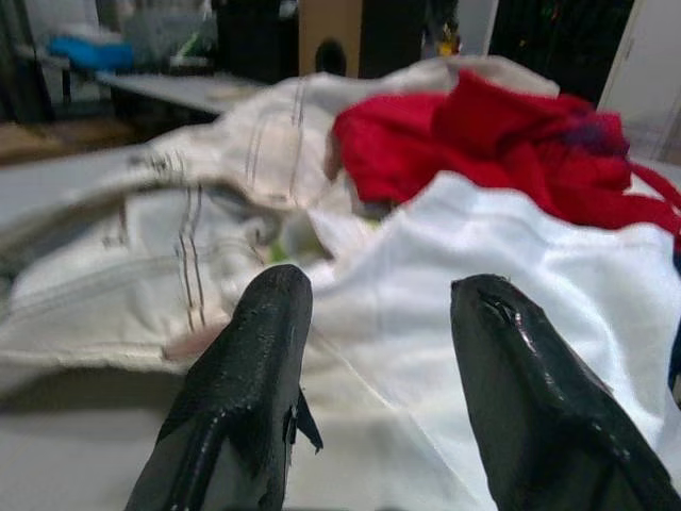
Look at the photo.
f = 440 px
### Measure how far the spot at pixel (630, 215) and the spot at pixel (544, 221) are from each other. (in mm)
74 mm

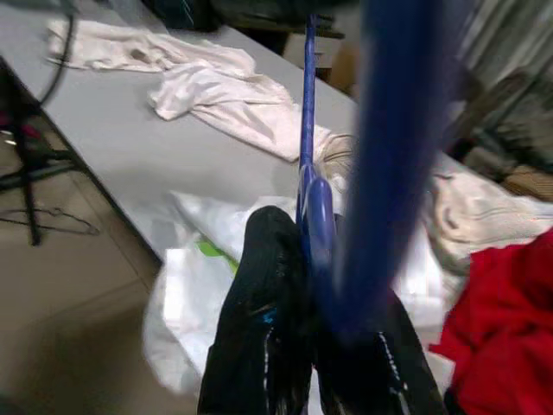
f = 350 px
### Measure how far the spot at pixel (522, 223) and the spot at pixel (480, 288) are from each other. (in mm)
188 mm

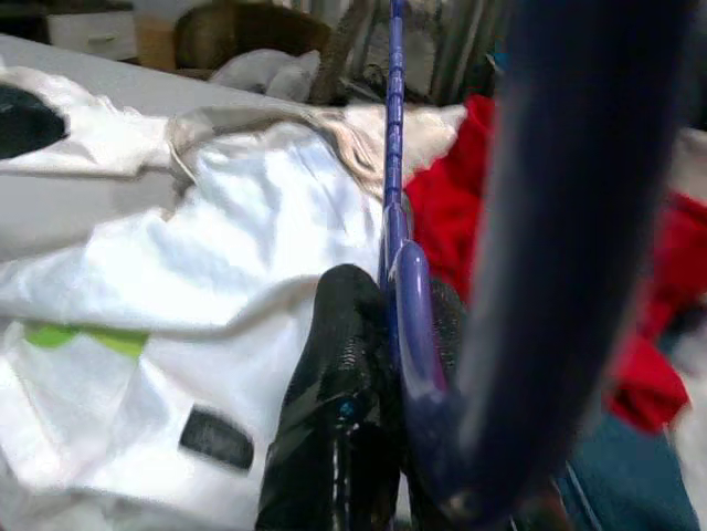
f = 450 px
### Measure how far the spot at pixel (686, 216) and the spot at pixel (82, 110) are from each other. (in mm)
573 mm

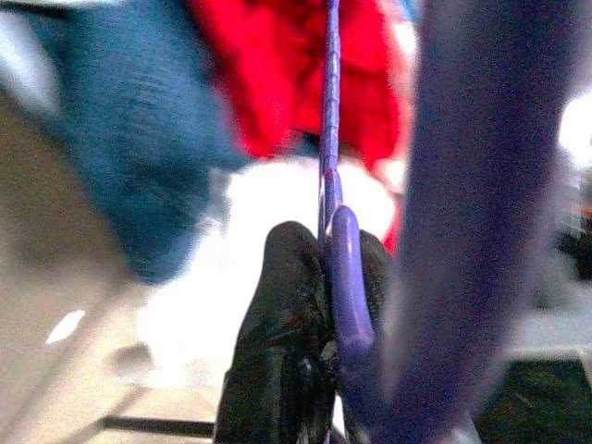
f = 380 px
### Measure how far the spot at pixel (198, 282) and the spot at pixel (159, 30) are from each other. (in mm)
127 mm

